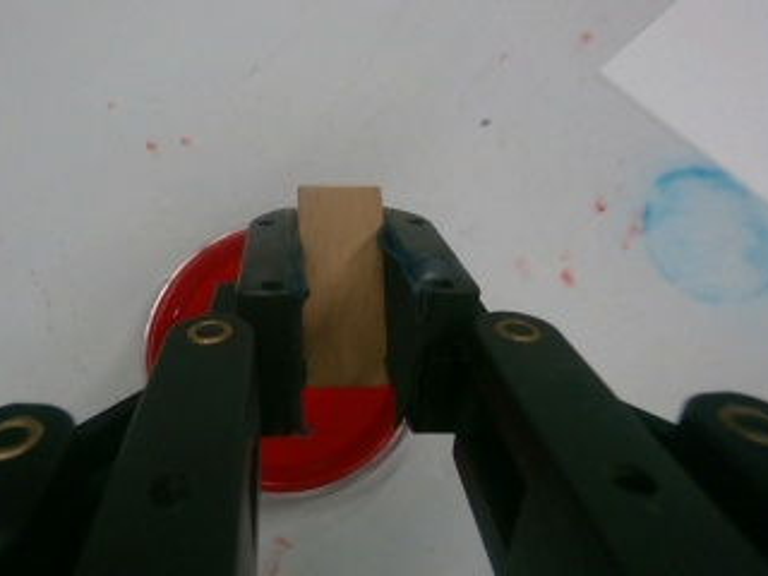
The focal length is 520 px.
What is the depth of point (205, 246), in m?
0.17
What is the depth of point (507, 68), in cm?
19.2
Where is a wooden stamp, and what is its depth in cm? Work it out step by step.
Pixel: (342, 282)
Opposite edges: (339, 187), (345, 386)
Span in pixels = √((345 − 339)² + (386 − 187)²) = 199 px
Real span ≈ 3.9 cm
Depth = focal length × real span ÷ span in pixels = 520 × 3.9 ÷ 199 = 10.2 cm
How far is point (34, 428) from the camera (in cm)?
6.2
